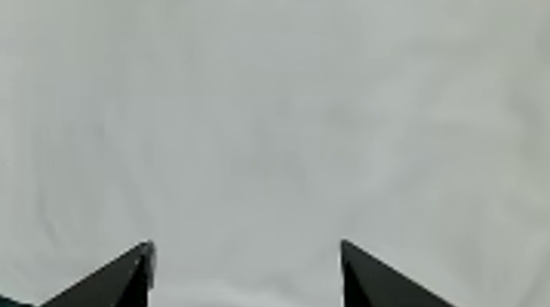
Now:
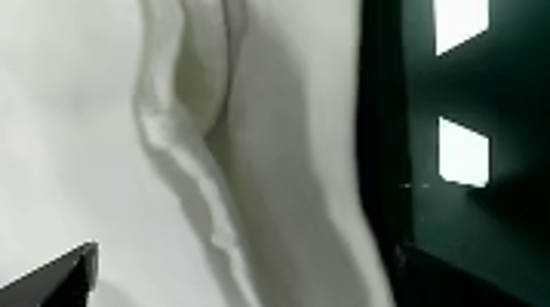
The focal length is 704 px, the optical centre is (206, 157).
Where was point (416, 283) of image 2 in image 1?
on the gripper
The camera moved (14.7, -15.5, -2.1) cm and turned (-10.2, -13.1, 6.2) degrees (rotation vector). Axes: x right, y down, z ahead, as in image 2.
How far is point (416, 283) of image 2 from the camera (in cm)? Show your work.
Same point in image 1: it moves with the camera, so can't triangulate
Depth by eye ≈ 14.8 cm
